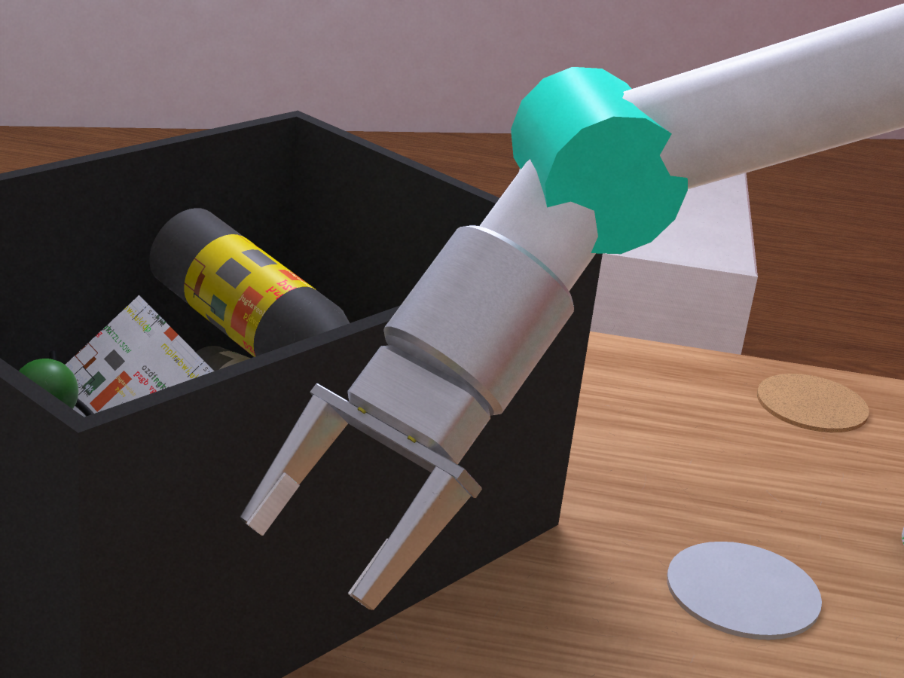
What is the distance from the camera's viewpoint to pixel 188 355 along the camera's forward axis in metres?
0.956

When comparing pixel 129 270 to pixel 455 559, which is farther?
pixel 129 270

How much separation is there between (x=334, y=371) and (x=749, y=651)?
0.345m

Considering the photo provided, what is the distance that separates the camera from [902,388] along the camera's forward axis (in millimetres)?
1311

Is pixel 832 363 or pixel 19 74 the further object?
pixel 19 74

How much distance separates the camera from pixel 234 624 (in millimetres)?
830

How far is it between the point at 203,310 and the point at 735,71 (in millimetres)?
434

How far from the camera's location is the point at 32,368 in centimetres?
89.4

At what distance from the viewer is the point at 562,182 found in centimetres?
70.7

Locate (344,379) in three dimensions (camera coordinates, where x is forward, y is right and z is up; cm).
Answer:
(81.8, -5.9, -2.2)

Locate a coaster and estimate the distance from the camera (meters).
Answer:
[743,590], 1.004 meters

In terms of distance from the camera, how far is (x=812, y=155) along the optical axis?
4.272 m

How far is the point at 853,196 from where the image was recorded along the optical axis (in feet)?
13.096

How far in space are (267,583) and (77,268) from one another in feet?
1.003

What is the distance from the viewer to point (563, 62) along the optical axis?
4.107 metres

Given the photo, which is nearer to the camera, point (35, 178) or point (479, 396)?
point (479, 396)

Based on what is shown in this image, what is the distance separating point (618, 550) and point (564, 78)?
405mm

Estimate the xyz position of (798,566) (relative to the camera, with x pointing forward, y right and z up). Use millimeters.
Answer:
(1037, 242, -160)
